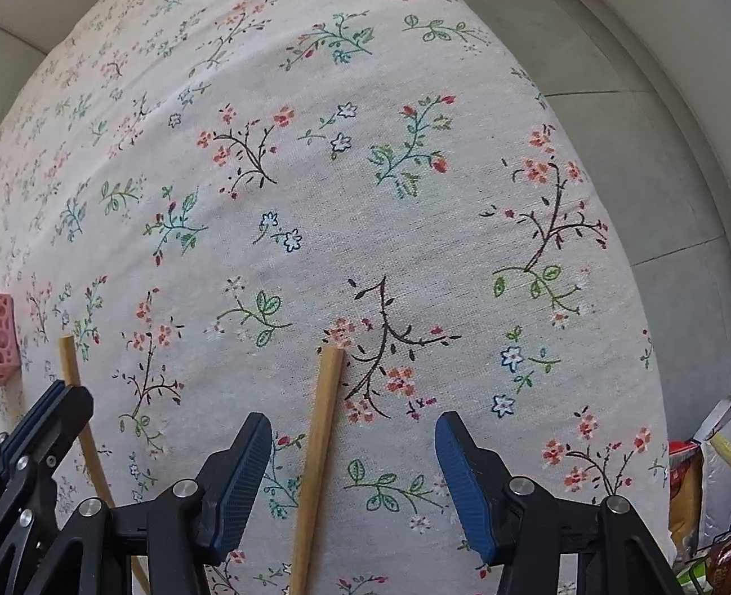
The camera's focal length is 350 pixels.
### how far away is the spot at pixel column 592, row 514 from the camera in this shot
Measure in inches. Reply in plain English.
Roughly 2.5 inches.

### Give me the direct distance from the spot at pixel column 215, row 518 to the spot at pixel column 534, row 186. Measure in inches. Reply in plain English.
Somewhere around 6.0 inches.

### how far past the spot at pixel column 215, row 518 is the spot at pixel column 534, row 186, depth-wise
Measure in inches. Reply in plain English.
Close to 2.3 inches.

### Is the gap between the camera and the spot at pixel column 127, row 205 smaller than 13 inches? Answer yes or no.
yes

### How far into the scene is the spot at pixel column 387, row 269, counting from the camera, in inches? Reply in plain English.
Its depth is about 5.2 inches.

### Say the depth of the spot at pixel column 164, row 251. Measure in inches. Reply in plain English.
I'd estimate 5.9 inches.

